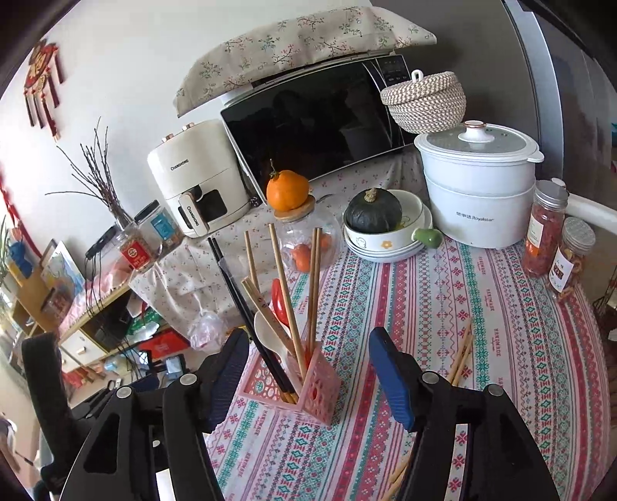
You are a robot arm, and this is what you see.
the dark squash measured width = 0.098 m
3D distance between the white steamer pot at (476, 157) and the dark squash at (373, 211) = 0.190 m
larger camera distance the microwave or the white steamer pot at (476, 157) = The microwave
